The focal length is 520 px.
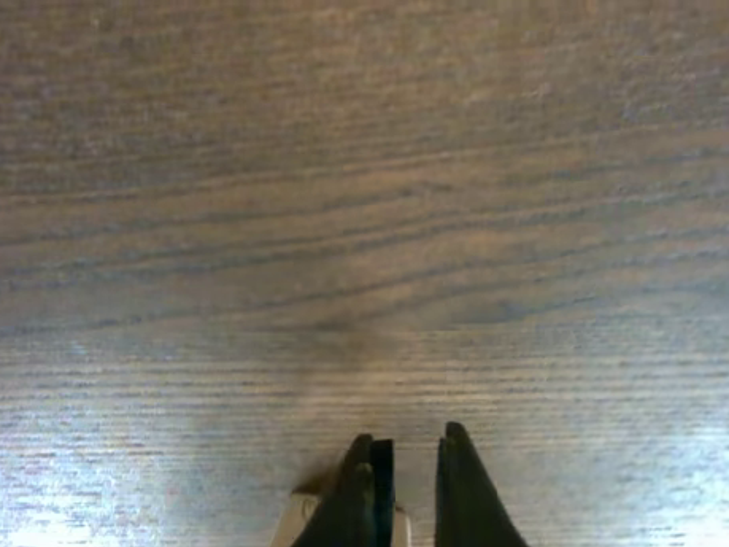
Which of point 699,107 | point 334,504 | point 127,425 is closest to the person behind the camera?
point 334,504

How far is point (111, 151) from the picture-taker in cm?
11.7

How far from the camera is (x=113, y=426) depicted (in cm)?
12.7

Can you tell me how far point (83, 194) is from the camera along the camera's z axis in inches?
4.66

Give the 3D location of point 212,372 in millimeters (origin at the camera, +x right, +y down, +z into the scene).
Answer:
(-35, 23, 122)

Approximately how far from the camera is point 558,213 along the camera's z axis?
11.1 centimetres

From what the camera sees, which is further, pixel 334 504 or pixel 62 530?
pixel 62 530

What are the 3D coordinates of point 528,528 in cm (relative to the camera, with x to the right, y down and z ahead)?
(4.0, 6.2, 12.3)

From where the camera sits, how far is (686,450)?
0.382 feet

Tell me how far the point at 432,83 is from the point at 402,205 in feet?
0.09

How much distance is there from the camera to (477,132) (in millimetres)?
109

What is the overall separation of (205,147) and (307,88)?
0.03 meters

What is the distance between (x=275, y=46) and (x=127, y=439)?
9.7 cm

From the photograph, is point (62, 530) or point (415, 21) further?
point (62, 530)

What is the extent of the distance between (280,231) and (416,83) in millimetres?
43

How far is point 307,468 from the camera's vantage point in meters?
0.12

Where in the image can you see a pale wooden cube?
(291,527)

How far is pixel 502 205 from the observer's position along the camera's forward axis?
0.365ft
